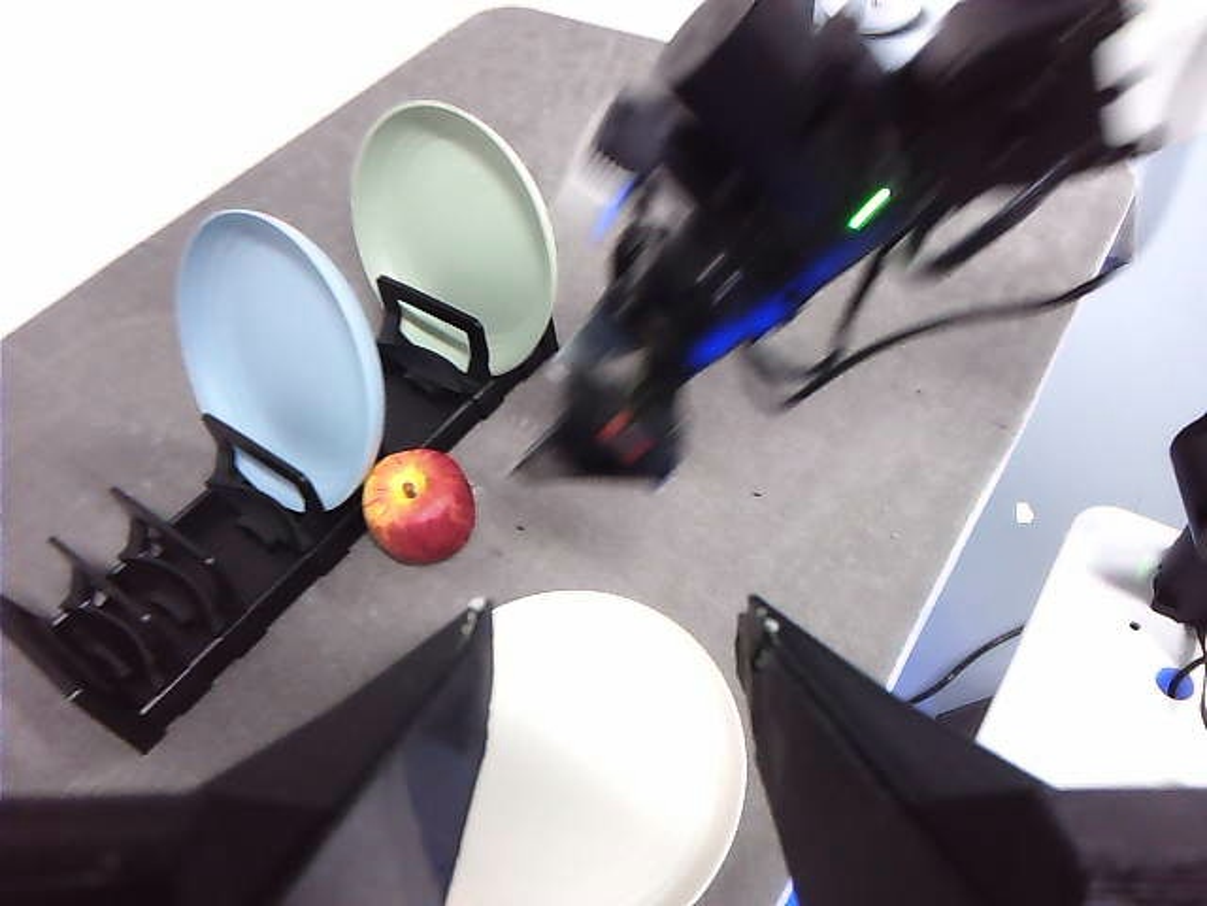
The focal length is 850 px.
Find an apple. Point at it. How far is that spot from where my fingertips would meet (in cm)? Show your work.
Where the fingertips would meet: at (616, 627), depth ≈ 13.3 cm
Apple: at (419, 508), depth ≈ 53.6 cm
Forward = object depth - fingertip depth = 53.6 - 13.3 = 40.3 cm
Right of the fingertips ≈ -12.4 cm
Down from the fingertips ≈ 0.7 cm
Straight-line distance = √(forward² + right² + down²) = √(40.3² + (-12.4)² + 0.7²) = 42.2 cm
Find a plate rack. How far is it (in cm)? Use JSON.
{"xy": [170, 604], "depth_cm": 55.0}
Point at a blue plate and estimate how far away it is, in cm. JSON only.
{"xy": [281, 359], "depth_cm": 57.2}
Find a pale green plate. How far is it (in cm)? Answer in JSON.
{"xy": [453, 216], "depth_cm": 64.1}
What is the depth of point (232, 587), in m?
0.56
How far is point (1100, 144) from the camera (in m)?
0.30
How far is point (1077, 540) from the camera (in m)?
0.55
